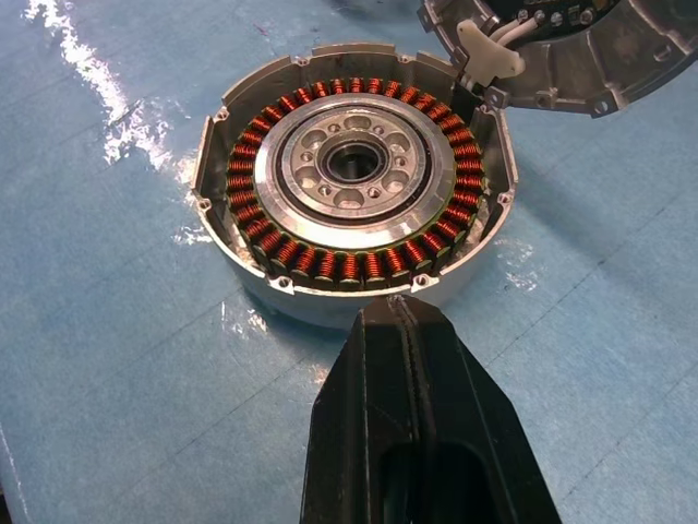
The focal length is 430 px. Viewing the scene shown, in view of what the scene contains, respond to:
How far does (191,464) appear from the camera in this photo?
12.8 centimetres

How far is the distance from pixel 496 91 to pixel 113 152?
152 mm

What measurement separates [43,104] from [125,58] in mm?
43

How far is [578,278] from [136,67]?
0.694ft

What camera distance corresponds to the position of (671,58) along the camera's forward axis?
9.3cm

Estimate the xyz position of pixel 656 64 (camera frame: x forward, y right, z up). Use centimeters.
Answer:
(9.7, 6.9, 4.4)

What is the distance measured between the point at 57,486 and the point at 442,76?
0.177m

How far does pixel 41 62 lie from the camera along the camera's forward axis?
0.688 ft

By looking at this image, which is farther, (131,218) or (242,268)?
(131,218)

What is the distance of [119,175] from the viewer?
6.90 inches

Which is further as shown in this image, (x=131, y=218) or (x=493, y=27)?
(x=131, y=218)

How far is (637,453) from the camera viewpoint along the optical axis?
125 millimetres

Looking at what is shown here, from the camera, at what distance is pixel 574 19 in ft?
0.357

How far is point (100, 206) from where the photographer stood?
16.9 centimetres

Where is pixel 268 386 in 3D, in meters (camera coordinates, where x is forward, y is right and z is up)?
(0.137, -0.025, -0.039)

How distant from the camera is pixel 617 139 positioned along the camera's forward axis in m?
0.175

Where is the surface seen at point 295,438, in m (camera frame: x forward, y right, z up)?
(0.130, -0.016, -0.053)

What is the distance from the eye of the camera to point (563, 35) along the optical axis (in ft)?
0.370

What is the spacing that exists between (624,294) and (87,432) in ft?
0.588

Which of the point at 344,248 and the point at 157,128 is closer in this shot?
the point at 344,248

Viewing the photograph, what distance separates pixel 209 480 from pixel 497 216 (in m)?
0.113
